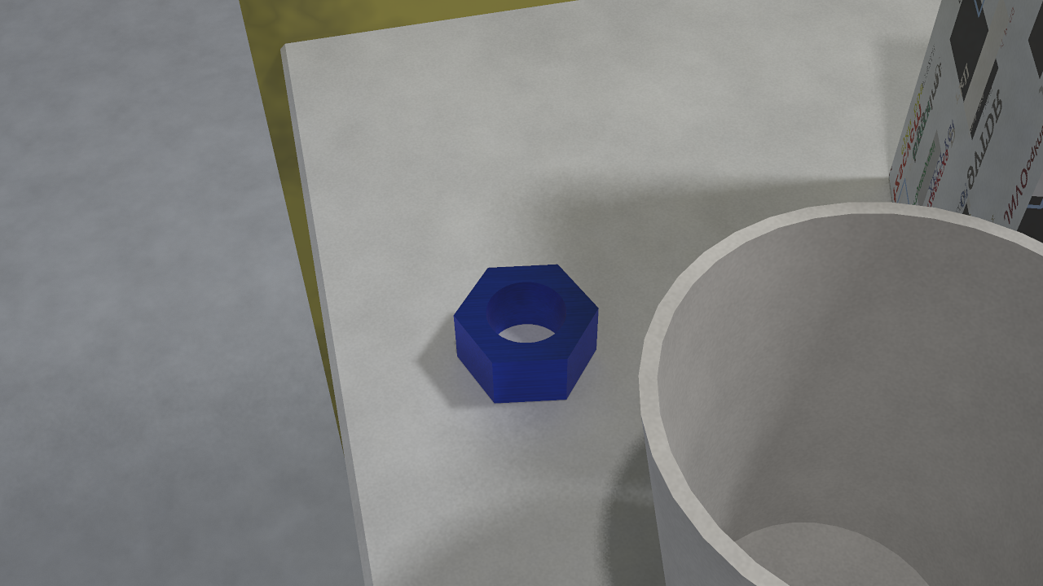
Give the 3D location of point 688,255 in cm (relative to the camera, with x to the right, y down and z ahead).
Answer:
(4.8, -1.1, 32.8)

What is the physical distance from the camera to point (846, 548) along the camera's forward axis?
0.854ft

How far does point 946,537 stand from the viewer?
0.804ft

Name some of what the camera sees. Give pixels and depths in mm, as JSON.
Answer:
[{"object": "nut", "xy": [521, 306], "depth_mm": 306}]

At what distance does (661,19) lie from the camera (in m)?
0.405

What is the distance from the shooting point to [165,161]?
62.80 inches

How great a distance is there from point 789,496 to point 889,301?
0.058 metres

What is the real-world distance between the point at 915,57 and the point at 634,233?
0.130 m

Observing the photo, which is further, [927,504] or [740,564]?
[927,504]

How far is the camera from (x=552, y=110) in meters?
0.372

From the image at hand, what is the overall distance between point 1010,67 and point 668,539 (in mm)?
129

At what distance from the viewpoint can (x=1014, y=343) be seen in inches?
8.41

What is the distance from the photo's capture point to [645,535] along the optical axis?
10.54 inches

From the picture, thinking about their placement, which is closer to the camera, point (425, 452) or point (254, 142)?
point (425, 452)

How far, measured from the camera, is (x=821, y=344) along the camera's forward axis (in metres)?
0.230

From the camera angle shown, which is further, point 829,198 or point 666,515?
point 829,198

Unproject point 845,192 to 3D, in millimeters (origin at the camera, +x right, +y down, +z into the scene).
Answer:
(97, -30, 344)

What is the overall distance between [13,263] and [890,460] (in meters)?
1.425
